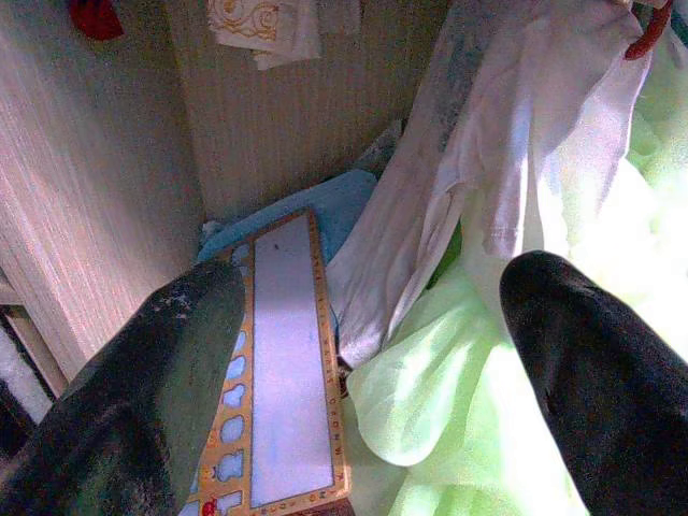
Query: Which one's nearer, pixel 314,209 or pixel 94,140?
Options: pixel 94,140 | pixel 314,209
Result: pixel 94,140
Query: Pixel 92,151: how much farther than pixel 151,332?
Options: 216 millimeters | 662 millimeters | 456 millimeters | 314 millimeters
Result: 314 millimeters
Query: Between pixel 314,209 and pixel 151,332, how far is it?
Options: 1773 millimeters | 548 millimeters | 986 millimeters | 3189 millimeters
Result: 548 millimeters
